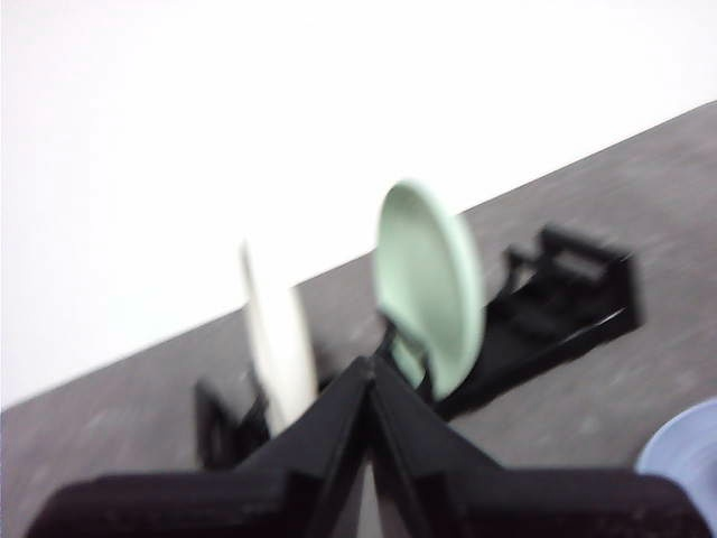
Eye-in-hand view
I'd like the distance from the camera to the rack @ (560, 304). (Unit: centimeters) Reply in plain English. Maybe 50.3 cm.
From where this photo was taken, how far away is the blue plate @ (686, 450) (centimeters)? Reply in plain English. Roughly 33.5 cm.
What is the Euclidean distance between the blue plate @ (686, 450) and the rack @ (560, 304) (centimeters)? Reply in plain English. Straight line: 18.9 cm.
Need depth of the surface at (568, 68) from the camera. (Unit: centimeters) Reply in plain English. 82.8 cm, roughly.
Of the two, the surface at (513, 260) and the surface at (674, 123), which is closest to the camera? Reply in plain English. The surface at (513, 260) is nearer.
